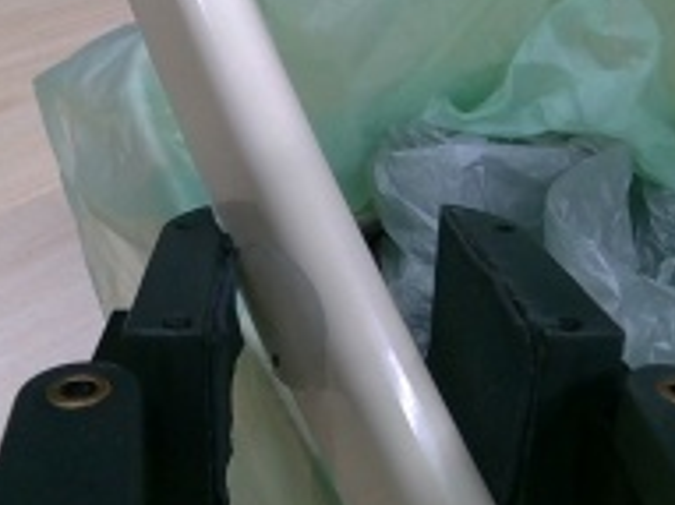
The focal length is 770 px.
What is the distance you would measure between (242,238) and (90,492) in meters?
0.034

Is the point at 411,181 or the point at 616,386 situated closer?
the point at 616,386

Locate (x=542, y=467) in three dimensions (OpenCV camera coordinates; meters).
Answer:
(0.019, 0.020, 0.075)

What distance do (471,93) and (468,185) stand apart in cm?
2.9

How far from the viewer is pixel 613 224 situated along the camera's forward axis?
18.7cm

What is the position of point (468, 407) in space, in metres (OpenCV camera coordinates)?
(0.014, 0.017, 0.086)

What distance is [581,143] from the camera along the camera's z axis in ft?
0.651

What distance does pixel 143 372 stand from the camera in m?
0.068

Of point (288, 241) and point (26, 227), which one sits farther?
point (26, 227)

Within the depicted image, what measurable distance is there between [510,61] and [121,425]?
0.170 metres

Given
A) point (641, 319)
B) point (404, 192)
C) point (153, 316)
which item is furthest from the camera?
point (404, 192)

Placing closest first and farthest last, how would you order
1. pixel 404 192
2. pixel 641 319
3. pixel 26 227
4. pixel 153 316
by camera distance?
pixel 153 316
pixel 641 319
pixel 404 192
pixel 26 227

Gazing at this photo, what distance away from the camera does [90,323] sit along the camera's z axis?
26.4cm

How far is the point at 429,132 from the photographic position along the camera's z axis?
0.205 meters

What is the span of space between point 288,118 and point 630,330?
0.371ft

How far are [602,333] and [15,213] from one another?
10.04 inches

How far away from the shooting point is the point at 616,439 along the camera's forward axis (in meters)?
0.070

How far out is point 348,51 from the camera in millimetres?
183

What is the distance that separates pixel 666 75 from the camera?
20.9cm

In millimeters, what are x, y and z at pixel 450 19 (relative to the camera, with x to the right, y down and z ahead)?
(28, -58, 192)

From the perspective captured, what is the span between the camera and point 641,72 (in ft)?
0.668

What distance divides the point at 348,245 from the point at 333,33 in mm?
115

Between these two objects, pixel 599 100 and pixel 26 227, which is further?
pixel 26 227
